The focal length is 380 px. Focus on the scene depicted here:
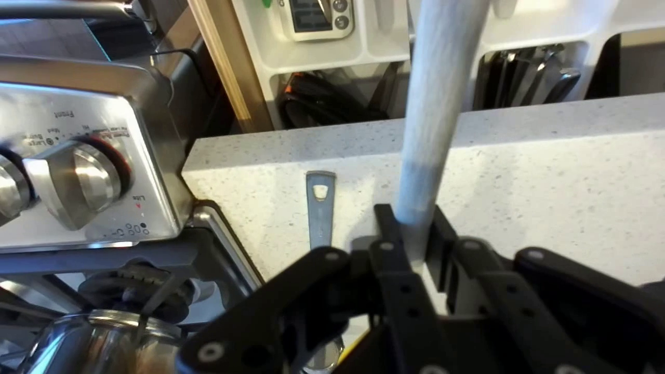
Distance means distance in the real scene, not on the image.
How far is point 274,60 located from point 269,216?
0.14 m

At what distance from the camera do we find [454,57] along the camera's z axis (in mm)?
99

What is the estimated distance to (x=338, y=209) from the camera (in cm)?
28.9

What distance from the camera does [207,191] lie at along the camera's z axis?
0.28 meters

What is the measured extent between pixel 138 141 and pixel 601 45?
36.2cm

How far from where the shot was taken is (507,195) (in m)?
0.27

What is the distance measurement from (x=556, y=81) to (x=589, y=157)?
0.13 m

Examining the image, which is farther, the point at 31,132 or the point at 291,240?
the point at 291,240

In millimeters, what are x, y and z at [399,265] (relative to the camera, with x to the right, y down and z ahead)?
(19, 23, 116)

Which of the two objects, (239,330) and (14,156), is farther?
(14,156)

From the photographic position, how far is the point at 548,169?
0.25 m

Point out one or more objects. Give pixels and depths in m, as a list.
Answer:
- handle (439, 94): 0.107 m

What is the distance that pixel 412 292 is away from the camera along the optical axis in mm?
96

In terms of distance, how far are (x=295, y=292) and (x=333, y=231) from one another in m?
0.20

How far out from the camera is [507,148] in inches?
9.32

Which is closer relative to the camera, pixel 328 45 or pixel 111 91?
pixel 111 91

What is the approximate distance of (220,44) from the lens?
0.959 feet

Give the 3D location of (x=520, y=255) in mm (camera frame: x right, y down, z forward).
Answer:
(59, 21, 121)
